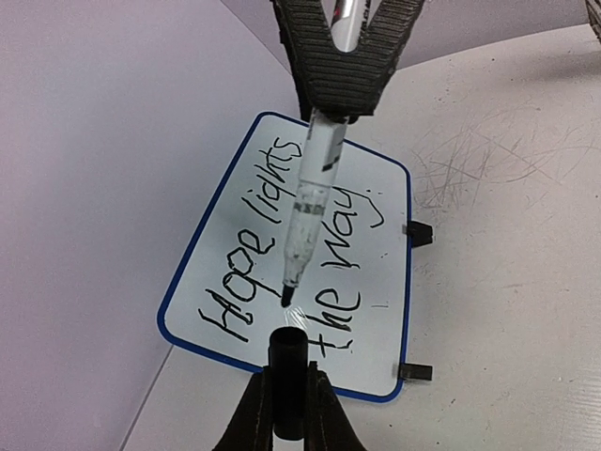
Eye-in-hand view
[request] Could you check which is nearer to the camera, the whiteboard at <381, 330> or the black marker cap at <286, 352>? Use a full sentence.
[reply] Comparing how far the whiteboard at <381, 330> and the black marker cap at <286, 352> are from the camera, the nearer is the black marker cap.
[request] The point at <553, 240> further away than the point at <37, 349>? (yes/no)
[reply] no
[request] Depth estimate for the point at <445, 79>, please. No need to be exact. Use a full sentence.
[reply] Seen from the camera, the point at <445, 79> lies at a depth of 20 inches.
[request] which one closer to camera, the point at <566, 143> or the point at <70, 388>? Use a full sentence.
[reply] In the comparison between the point at <566, 143> and the point at <70, 388>, the closer to the camera is the point at <566, 143>.
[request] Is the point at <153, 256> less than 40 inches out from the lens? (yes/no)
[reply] yes
